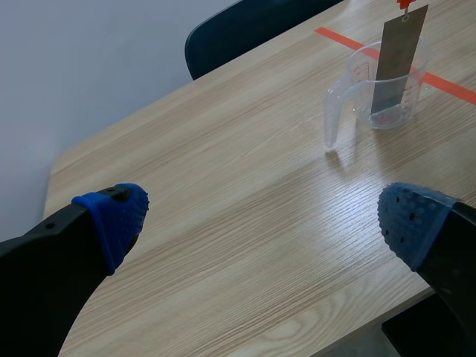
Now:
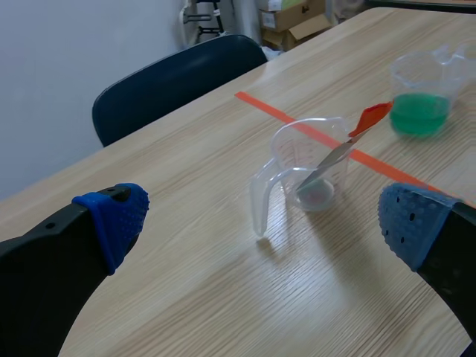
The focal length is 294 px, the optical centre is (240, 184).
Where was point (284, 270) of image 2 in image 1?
[348, 174]
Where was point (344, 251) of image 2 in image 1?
[407, 162]
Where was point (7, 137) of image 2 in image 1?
[115, 74]
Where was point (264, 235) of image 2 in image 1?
[333, 147]
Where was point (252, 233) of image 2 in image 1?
[322, 146]
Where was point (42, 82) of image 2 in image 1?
[140, 26]
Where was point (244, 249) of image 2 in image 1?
[314, 158]
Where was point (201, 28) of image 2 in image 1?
out of view
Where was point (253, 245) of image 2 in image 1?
[323, 155]
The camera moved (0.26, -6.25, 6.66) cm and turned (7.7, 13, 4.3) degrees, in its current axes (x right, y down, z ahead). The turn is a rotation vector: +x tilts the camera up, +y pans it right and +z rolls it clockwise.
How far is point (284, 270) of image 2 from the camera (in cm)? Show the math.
In image 1: (348, 174)
Lens distortion: small
Without the rotation = (348, 174) rotated by (-7.7, -13, -4.3) degrees = (278, 208)
Disparity in y = 208 - 270 = -62 px
Pixels from centre = 208 - 184 = 24 px
Depth = (focal length * move down - pixels from centre * move ahead) / disparity = (294 * (-6.25) - 24 * 6.66) / (-62) = (-1837.5 - 159.84) / (-62) = -1997.34 / (-62) = 32.2 cm
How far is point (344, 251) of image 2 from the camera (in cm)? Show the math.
In image 1: (407, 162)
Lens distortion: small
Without the rotation = (407, 162) rotated by (-7.7, -13, -4.3) degrees = (327, 193)
Disparity in y = 193 - 251 = -58 px
Pixels from centre = 193 - 184 = 9 px
Depth = (focal length * move down - pixels from centre * move ahead) / disparity = (294 * (-6.25) - 9 * 6.66) / (-58) = (-1837.5 - 59.94) / (-58) = -1897.44 / (-58) = 32.7 cm
